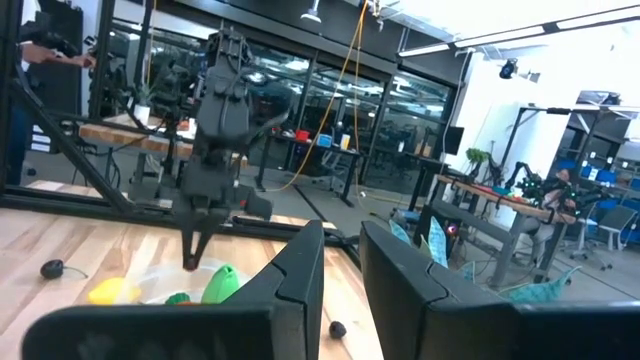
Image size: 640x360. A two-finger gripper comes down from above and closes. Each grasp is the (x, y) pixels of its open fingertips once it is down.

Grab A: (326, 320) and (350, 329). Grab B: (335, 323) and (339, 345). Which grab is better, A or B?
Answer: B

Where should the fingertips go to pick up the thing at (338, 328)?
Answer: [[324, 329], [349, 338]]

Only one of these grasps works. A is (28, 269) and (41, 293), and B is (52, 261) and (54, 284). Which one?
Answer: B

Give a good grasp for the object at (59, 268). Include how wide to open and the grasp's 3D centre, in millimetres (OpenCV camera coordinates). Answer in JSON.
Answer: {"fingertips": [[19, 282], [79, 264]], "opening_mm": 73, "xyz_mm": [-372, 132, 450]}

